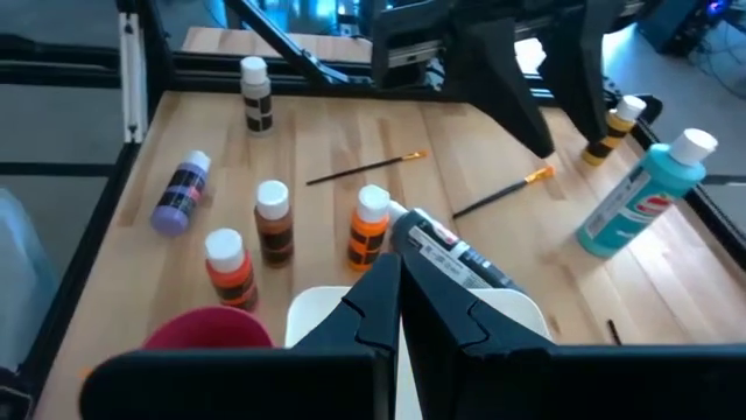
If the photo were rotated 180 degrees, which side of the red cup would the orange bottle at (x=368, y=226) be on, right or left?
Answer: left
To keep the purple bottle at (x=180, y=198) from colliding with the orange bottle at (x=368, y=226), which sideways direction in the image should it not be moved, right or left?
Answer: right
If this scene were split into depth-ordered layers for compositing, would the layer for the red cup sit above the layer for the purple bottle at (x=180, y=198)?
Answer: yes
If you read the image row by row starting at the top edge, which of the orange bottle at (x=368, y=226) or the red cup comes up first?
Answer: the orange bottle
Measuring x from the photo's centre, increasing to the right, is the red cup's horizontal error negative or positive?
Answer: negative
If this photo were rotated 90 degrees counterclockwise, would the purple bottle at (x=180, y=198) end up nearer the bottom or top?
Answer: bottom
